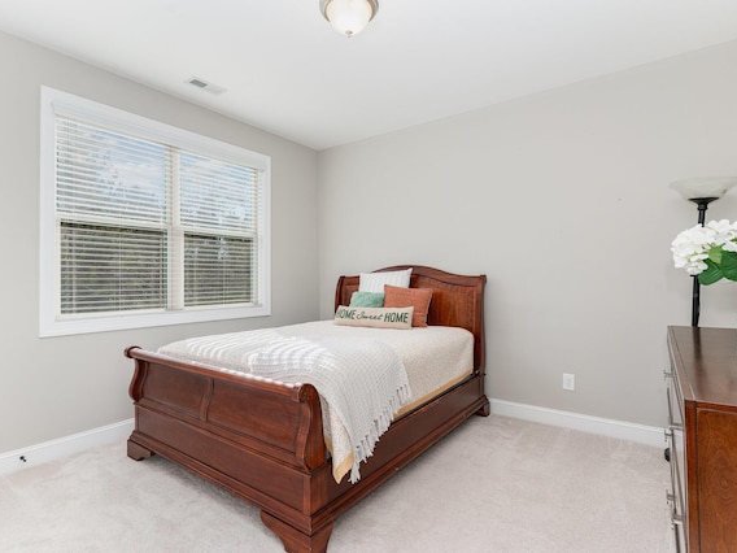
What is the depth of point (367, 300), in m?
3.372
